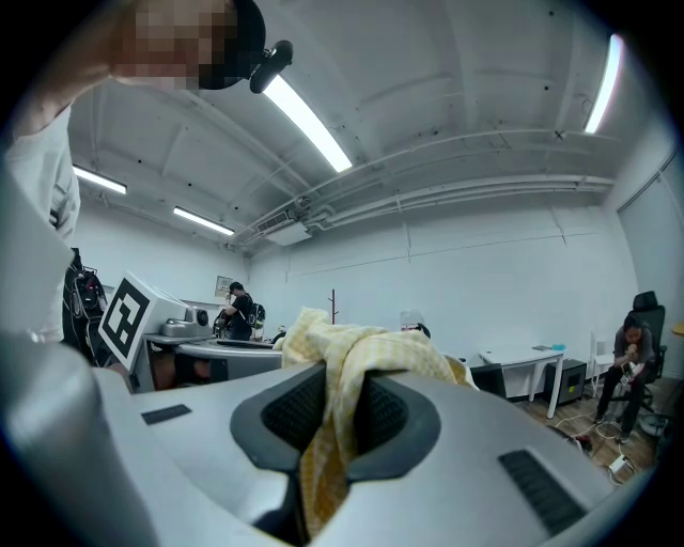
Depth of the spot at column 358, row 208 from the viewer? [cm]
around 214.1 centimetres
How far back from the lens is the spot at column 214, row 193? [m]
around 2.335 metres
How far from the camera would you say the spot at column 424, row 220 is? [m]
around 2.196 metres
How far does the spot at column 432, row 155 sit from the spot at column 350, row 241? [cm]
around 193.7 centimetres
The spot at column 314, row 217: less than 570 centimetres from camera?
yes
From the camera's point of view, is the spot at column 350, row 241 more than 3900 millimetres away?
no
